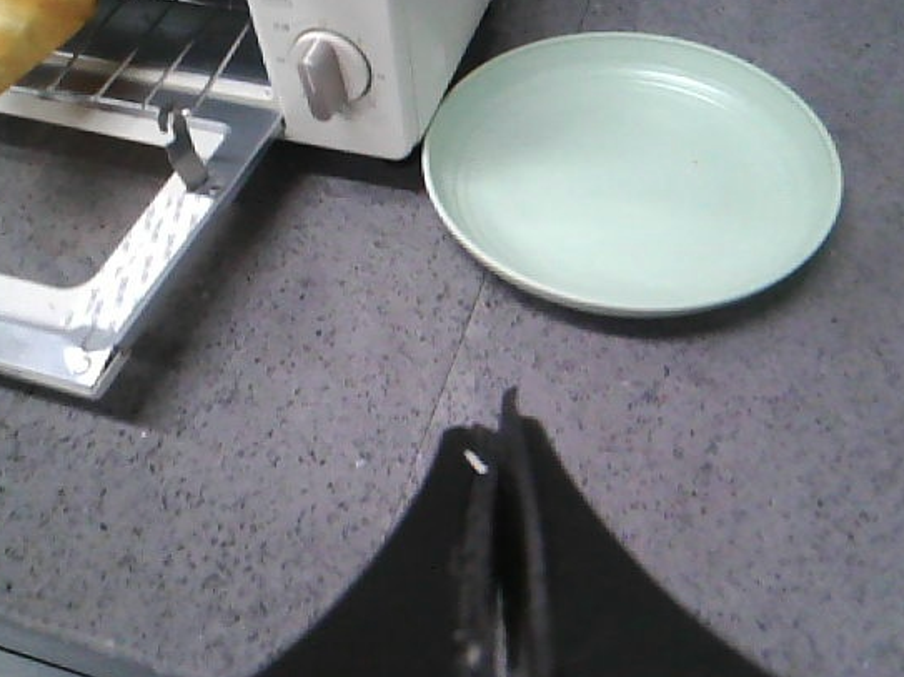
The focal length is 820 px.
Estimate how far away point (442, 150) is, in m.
0.401
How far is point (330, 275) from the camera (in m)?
0.379
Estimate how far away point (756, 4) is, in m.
0.518
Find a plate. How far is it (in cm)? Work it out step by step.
Pixel: (623, 173)
Edges: (425, 175), (841, 175)
Span in the image = 841 - 425 = 416 px
Real span ≈ 19.1 cm
Depth = focal length * real span / span in the image = 820 * 19.1 / 416 = 37.6 cm
